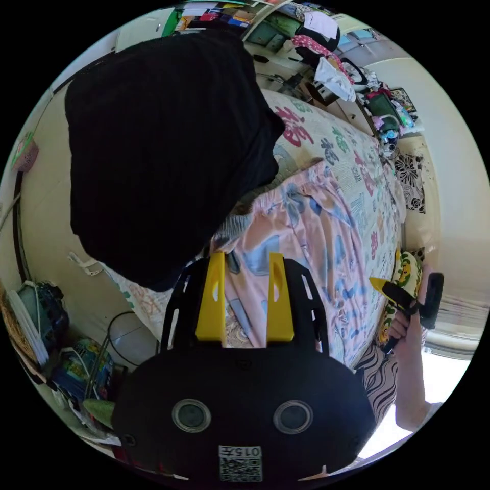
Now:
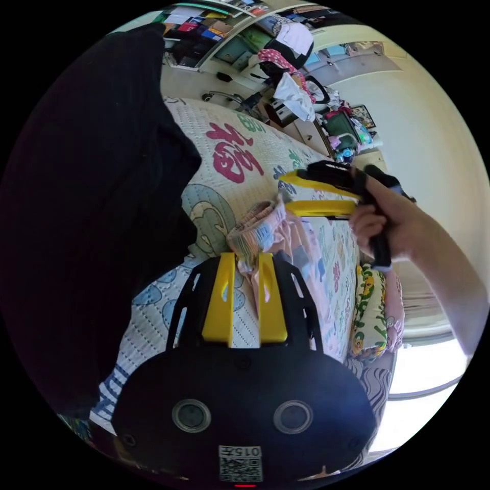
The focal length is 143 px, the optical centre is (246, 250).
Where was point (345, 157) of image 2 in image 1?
[389, 139]
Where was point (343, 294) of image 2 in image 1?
[379, 266]
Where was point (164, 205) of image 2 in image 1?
[269, 145]
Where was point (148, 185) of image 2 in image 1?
[266, 133]
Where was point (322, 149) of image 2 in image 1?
[366, 128]
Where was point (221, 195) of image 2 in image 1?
[287, 152]
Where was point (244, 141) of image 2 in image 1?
[298, 119]
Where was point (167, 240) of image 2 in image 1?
[267, 163]
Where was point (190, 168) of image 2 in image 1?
[279, 130]
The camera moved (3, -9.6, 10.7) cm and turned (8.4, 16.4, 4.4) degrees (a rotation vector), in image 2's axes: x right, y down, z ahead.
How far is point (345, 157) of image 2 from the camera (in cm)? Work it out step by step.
Same point in image 1: (389, 139)
Lens distortion: too large to triangulate
Depth by eye ≈ 122.4 cm
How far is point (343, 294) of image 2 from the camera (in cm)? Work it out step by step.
Same point in image 1: (379, 266)
Lens distortion: too large to triangulate
Depth by eye ≈ 65.5 cm
